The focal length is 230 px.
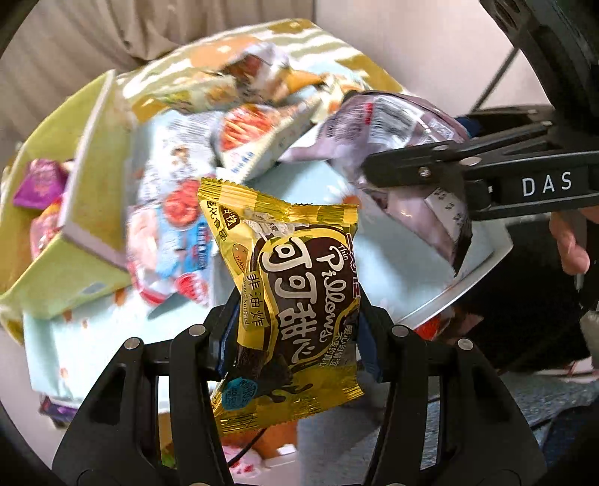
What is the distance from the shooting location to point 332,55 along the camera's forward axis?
2.230ft

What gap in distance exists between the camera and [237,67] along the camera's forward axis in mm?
207

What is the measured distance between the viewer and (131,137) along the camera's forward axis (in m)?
0.243

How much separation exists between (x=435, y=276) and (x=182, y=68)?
41.08 inches

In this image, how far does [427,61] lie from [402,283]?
821 millimetres

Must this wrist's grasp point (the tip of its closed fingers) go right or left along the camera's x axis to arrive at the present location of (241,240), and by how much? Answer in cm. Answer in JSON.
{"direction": "left", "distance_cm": 2.3}

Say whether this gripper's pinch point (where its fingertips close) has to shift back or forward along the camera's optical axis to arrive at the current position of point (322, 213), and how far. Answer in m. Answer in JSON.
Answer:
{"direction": "back", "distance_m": 0.020}

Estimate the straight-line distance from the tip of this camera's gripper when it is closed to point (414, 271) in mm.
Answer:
161

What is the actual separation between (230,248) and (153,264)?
0.122 meters

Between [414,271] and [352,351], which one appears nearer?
[352,351]

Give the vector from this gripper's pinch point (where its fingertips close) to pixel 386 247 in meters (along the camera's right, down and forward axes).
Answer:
(0.097, -0.017, 0.108)

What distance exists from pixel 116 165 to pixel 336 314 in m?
0.259

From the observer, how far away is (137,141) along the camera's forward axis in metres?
0.269

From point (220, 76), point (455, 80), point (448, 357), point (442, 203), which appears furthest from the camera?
point (455, 80)

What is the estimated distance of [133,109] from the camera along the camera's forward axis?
23.76 inches

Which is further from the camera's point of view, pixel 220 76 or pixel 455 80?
pixel 455 80

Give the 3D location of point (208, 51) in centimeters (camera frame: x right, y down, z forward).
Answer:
(-37.5, -75.7, 69.8)

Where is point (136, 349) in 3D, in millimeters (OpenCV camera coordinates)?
(-61, 45, 63)

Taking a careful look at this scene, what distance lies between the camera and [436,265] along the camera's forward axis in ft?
0.754

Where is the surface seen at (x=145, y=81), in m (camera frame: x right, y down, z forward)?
(-0.657, -0.647, 0.673)

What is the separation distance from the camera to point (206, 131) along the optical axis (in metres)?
0.218

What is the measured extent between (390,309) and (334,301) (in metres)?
0.153

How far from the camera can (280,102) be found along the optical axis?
250 mm

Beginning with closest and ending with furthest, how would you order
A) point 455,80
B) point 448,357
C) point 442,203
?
point 448,357
point 442,203
point 455,80

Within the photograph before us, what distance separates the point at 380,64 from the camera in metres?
0.776

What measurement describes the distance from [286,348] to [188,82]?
0.295 metres

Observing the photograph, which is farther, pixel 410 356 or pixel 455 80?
pixel 455 80
